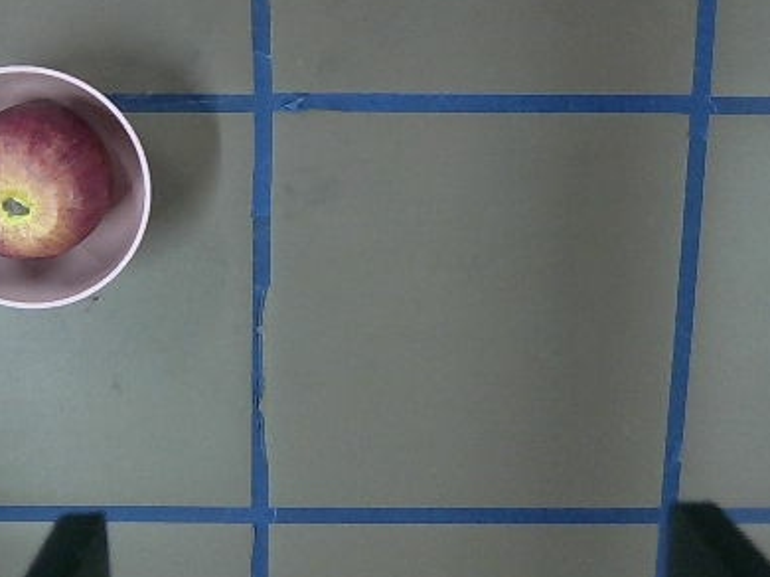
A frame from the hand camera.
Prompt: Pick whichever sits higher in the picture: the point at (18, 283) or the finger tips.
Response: In the picture, the point at (18, 283) appears higher than the finger tips.

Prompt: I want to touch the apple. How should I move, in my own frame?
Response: It's 152 mm to the left, 38 mm up and 287 mm forward.

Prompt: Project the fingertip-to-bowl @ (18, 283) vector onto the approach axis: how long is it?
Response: 312 mm along the approach axis.

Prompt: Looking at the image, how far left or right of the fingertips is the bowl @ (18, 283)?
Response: About 168 mm to the left.

